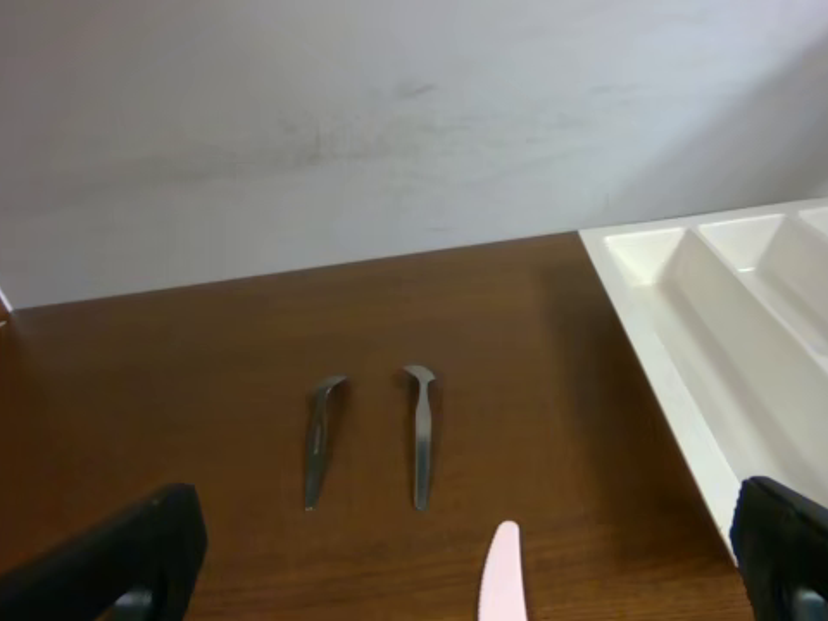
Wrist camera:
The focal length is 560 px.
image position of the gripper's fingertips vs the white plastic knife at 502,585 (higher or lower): higher
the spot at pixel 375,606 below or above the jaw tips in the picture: below
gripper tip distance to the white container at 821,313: 40.8 cm
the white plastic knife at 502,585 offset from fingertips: right by 1.5 cm, down by 16.2 cm, forward by 11.1 cm
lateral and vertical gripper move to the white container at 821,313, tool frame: right by 25.7 cm, down by 10.9 cm
